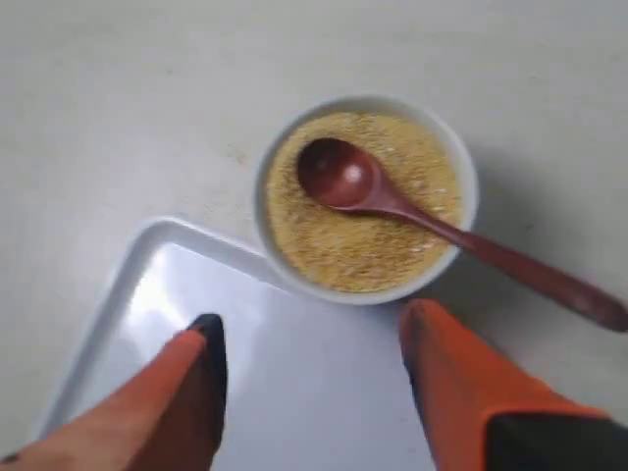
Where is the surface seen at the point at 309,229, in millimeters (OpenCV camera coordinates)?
(-2, 8, 270)

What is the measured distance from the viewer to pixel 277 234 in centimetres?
27.3

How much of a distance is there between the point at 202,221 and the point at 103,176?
0.104m

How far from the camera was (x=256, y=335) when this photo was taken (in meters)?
0.305

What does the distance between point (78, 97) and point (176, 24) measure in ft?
0.350

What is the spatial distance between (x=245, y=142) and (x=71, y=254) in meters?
0.159

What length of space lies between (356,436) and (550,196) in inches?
6.92

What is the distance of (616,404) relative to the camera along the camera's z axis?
0.237 m

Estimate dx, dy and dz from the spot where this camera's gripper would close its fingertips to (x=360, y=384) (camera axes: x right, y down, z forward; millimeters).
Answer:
(25, 62, 155)

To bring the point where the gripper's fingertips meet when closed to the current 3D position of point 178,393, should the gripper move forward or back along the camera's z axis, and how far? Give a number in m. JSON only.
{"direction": "back", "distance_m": 0.037}

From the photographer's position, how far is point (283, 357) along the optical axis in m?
0.295

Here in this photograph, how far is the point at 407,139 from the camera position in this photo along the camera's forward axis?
274mm

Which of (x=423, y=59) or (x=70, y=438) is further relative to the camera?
(x=423, y=59)

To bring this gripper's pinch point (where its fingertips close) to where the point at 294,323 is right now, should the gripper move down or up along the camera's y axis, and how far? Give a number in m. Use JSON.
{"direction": "down", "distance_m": 0.033}

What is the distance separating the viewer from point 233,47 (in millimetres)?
395

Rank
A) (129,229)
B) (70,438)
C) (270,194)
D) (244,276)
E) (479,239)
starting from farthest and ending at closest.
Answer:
(129,229)
(244,276)
(270,194)
(479,239)
(70,438)

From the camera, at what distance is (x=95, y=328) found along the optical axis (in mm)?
333

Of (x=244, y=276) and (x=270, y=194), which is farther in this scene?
(x=244, y=276)

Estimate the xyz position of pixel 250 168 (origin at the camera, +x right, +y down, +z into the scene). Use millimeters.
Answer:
(-45, -34, 350)

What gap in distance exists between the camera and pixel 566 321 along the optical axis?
0.848 feet

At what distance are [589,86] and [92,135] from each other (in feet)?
1.215

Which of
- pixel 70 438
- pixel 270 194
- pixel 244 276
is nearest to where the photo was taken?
pixel 70 438

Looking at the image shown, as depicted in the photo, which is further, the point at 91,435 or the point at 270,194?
the point at 270,194

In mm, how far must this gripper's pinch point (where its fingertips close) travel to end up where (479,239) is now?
132

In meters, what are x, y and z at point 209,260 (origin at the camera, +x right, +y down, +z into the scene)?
(-0.071, 0.031, 0.332)

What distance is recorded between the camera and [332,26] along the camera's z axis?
1.225 ft

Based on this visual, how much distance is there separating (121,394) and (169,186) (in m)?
0.299
